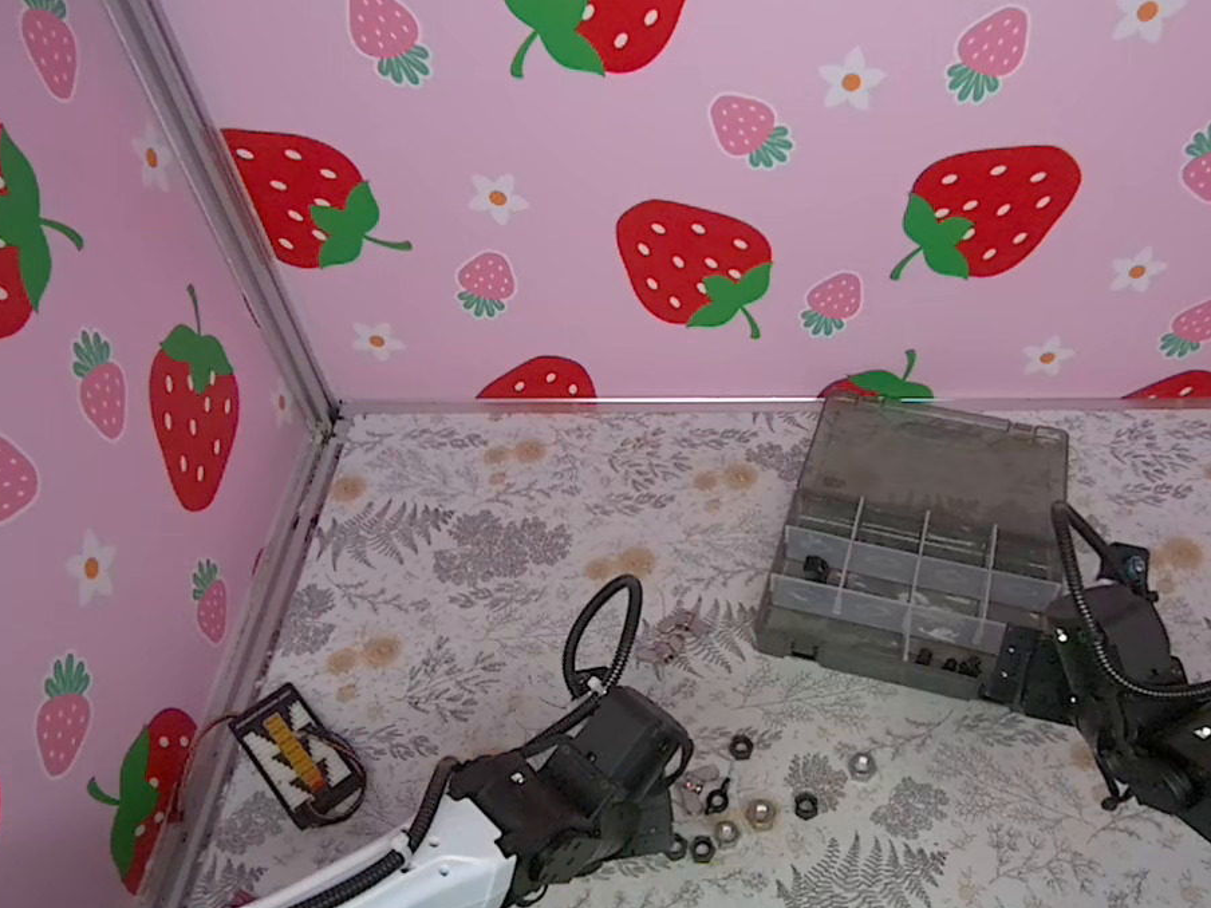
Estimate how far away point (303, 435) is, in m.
1.26
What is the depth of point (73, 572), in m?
0.81
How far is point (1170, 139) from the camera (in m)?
1.01
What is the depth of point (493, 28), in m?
0.91
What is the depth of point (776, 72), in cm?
94.6
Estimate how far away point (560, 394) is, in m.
1.27
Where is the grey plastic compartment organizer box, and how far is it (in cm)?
(930, 513), 114.9 cm
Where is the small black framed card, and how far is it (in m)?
(291, 749), 0.926 m
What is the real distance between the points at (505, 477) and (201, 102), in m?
0.48
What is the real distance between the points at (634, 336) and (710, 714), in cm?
47.2
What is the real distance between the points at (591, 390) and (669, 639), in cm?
39.8
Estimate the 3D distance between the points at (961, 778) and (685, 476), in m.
0.47
